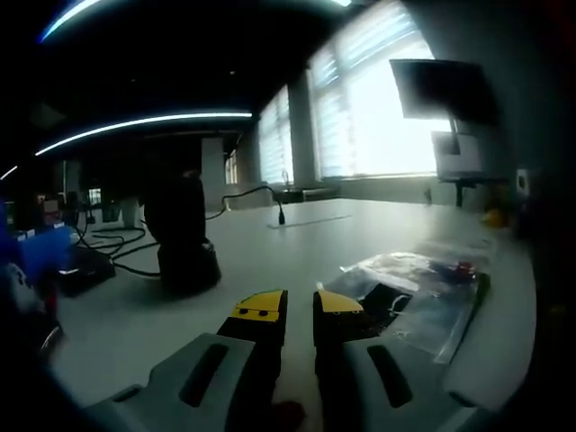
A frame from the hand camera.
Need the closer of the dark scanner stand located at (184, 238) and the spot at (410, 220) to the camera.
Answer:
dark scanner stand located at (184, 238)
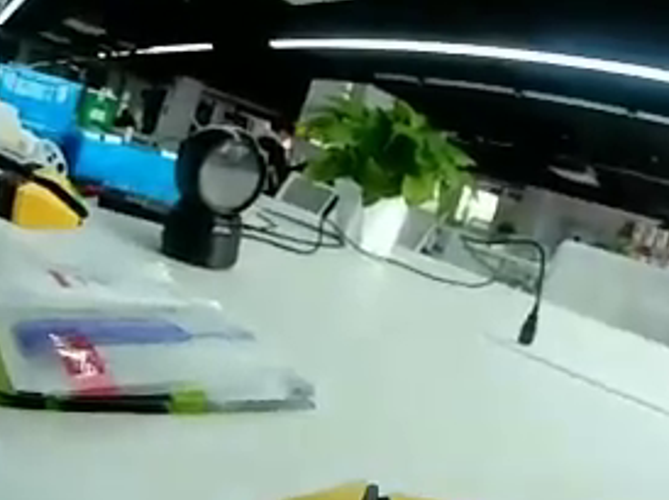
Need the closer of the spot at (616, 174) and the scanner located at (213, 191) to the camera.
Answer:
scanner located at (213, 191)
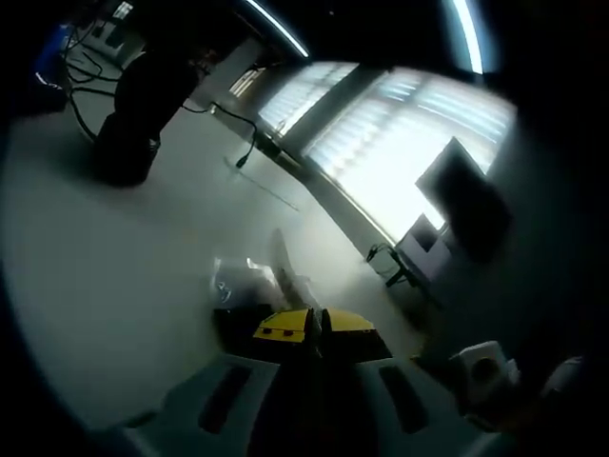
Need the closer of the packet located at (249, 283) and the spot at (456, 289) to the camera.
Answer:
packet located at (249, 283)
